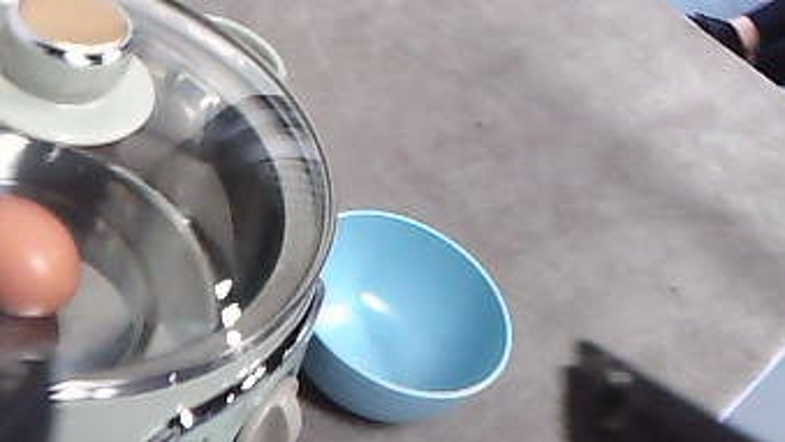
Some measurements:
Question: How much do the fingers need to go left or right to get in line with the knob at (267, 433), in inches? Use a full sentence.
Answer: The left/right gap between the gripper fingers and the knob at (267, 433) measures 0.7 in to the left.

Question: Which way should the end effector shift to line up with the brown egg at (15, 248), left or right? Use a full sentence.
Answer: To reach the brown egg at (15, 248), the hand has to go left.

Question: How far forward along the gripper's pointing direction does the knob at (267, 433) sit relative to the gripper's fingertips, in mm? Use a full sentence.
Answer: The forward offset of the knob at (267, 433) from the gripper's fingertips along the approach axis is 226 mm.

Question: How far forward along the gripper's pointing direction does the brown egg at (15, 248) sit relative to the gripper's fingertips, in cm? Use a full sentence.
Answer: To be level with the brown egg at (15, 248), the gripper must still advance 27.4 cm.

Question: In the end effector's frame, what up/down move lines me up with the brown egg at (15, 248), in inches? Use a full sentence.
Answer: The up/down offset of the brown egg at (15, 248) from the tool axis, in the tool frame, is 4.3 in down.

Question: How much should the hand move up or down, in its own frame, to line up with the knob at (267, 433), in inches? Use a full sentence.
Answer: The up/down offset of the knob at (267, 433) from the tool axis, in the tool frame, is 6.5 in down.

